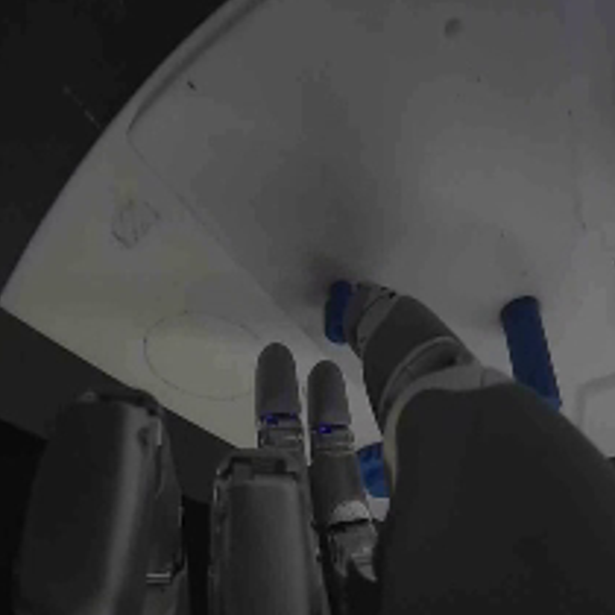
whats closer to the camera the point at (320, 206) or the point at (320, 106)
=> point at (320, 106)
whats closer to the camera the point at (139, 265) or the point at (98, 185)
=> point at (98, 185)
whats closer to the camera the point at (226, 429) or the point at (475, 206)
=> point at (475, 206)
